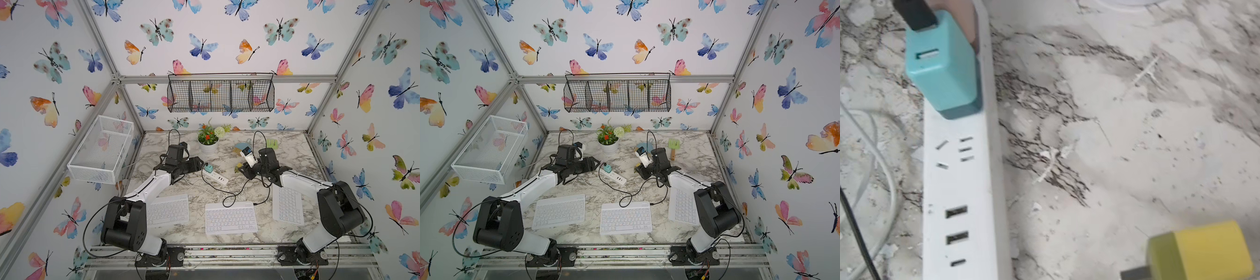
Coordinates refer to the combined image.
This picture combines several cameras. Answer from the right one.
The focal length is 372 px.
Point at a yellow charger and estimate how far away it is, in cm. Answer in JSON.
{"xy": [1200, 258], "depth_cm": 17.0}
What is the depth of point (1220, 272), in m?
0.168
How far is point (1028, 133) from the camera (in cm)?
25.4
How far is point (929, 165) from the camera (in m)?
0.223
